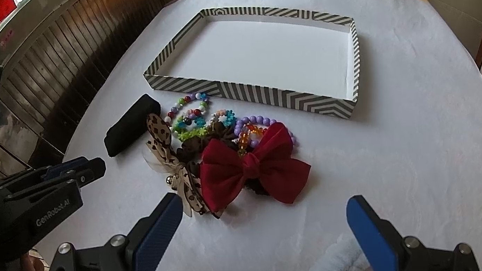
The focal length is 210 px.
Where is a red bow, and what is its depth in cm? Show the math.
Position in the image: (224, 172)
Edges: (200, 172), (300, 161)
Span in pixels = sqrt((300 - 200)^2 + (172 - 161)^2) = 101 px
True span ≈ 10.0 cm
Depth = focal length * true span / span in pixels = 210 * 10.0 / 101 = 20.8 cm
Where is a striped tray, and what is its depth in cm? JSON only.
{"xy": [341, 108], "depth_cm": 24.9}
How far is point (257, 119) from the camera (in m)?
0.270
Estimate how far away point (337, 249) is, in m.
0.158
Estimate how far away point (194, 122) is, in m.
0.281
